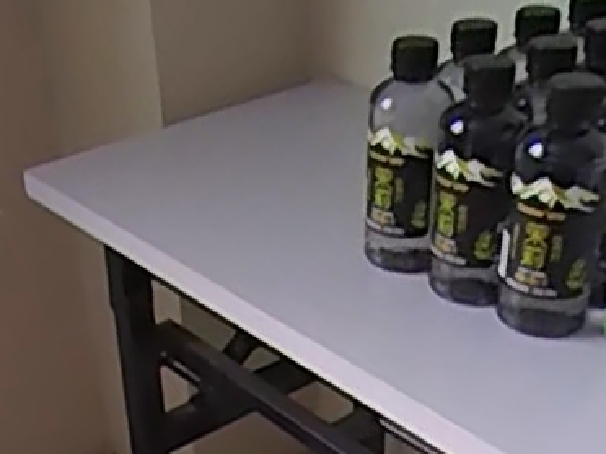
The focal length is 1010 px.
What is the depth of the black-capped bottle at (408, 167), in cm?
73.9
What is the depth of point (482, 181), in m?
0.67
